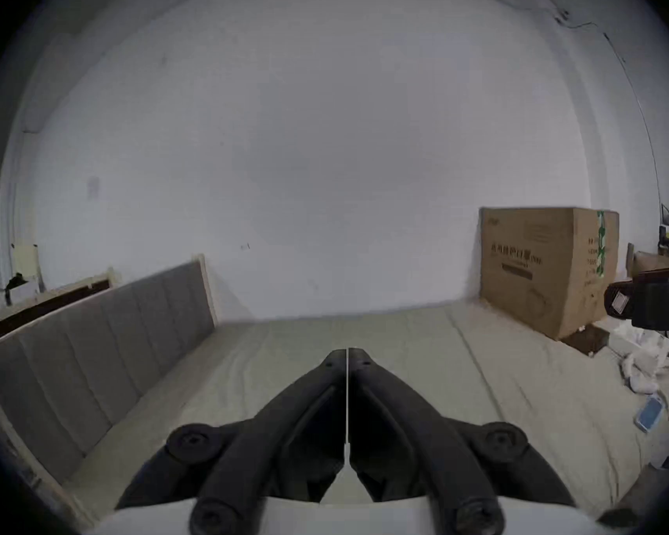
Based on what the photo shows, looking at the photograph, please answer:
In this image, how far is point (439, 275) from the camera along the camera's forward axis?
1091 millimetres

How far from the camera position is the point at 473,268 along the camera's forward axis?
108.7 cm

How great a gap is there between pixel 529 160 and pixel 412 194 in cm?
89.6

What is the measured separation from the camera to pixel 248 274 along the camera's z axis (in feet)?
3.57

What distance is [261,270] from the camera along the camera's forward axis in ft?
3.55

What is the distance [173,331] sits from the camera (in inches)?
29.10

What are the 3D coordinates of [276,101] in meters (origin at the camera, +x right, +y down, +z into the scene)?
(-0.307, -0.844, 0.909)

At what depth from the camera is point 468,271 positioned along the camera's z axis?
109.0 cm

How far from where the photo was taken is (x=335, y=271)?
1084mm

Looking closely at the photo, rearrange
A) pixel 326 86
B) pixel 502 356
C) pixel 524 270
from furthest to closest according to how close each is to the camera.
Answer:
pixel 326 86 → pixel 524 270 → pixel 502 356

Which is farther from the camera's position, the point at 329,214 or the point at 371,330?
the point at 329,214

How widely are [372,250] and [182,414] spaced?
1.01m

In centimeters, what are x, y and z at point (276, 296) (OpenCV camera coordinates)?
(-29.5, 15.0, 110.9)

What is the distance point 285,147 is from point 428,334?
1062mm

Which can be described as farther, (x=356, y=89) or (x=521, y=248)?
(x=356, y=89)

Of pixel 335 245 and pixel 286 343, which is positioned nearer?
pixel 286 343

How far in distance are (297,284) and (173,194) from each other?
87.8 cm

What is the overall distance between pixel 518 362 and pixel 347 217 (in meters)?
0.92

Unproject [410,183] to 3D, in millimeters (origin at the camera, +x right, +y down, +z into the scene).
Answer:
(375, -413, 1001)

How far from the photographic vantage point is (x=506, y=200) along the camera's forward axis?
3.235 feet

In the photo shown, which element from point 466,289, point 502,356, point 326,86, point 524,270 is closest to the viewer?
point 502,356

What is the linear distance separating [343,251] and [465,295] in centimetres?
73.9

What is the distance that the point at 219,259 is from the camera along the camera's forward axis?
1071 millimetres
